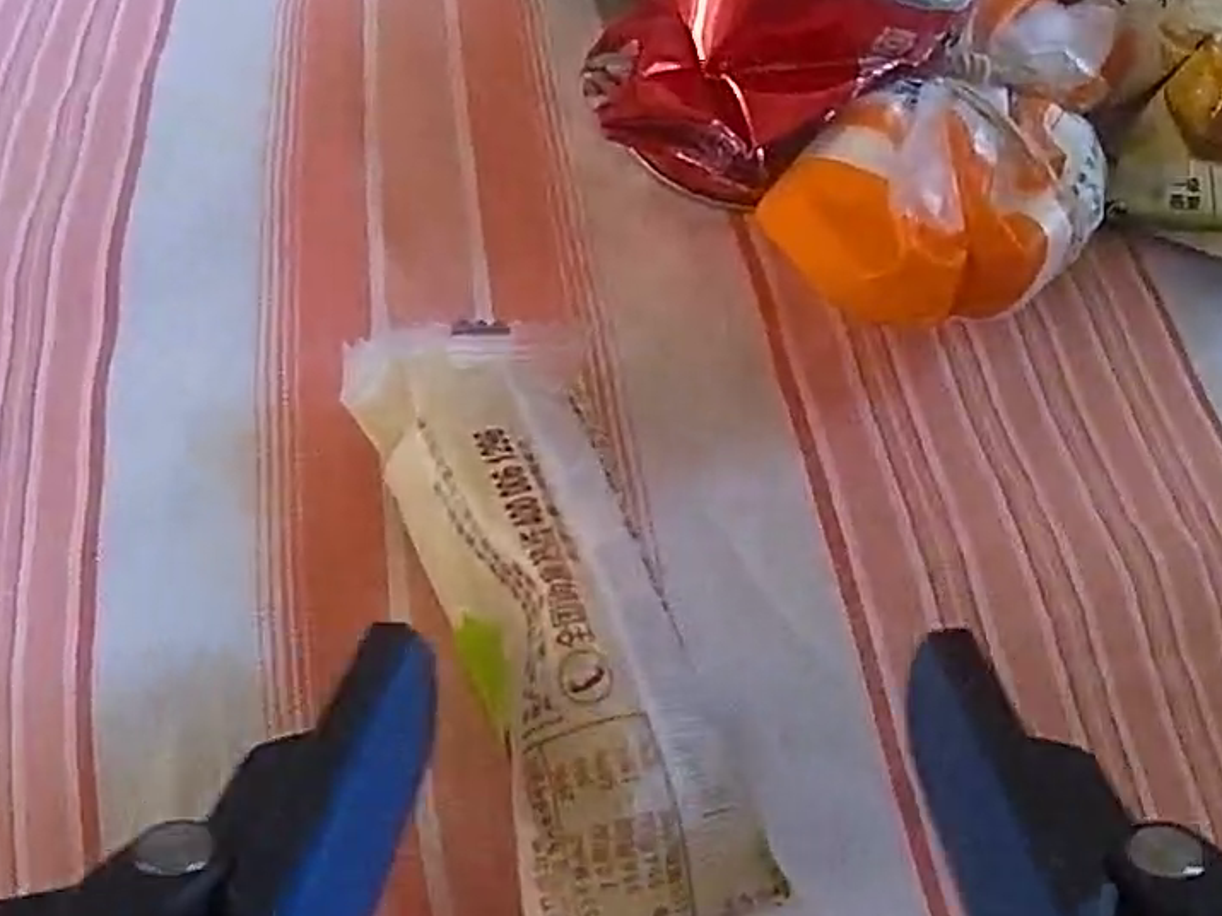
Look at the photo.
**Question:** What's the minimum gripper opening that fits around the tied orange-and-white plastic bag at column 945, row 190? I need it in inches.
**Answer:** 1.6

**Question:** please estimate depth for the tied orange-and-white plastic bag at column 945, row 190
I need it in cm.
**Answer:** 15.1

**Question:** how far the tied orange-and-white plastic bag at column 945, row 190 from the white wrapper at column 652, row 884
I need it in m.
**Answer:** 0.105

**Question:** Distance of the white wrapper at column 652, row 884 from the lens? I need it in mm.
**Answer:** 105

